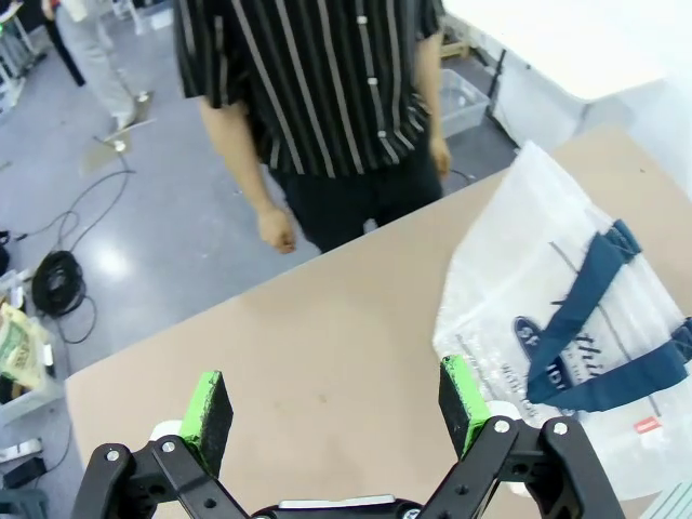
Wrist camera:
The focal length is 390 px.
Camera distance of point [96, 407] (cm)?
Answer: 47.8 centimetres
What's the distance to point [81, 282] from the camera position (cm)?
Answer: 170.6 centimetres
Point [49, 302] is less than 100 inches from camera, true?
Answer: yes
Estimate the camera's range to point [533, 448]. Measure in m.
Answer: 0.090 metres
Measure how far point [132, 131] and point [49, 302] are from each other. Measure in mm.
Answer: 1277 millimetres
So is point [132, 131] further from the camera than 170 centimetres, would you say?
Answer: yes
